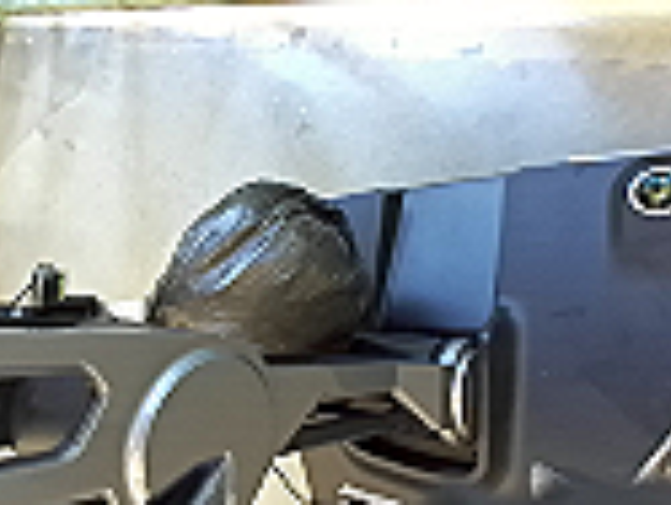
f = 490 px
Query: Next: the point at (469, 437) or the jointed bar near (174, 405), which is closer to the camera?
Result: The jointed bar near (174, 405)
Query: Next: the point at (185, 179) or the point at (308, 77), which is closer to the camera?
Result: The point at (308, 77)
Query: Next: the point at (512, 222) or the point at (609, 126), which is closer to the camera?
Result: The point at (512, 222)
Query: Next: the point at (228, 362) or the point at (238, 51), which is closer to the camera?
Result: The point at (228, 362)
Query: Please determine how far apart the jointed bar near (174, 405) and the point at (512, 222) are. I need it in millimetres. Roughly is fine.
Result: 499 mm
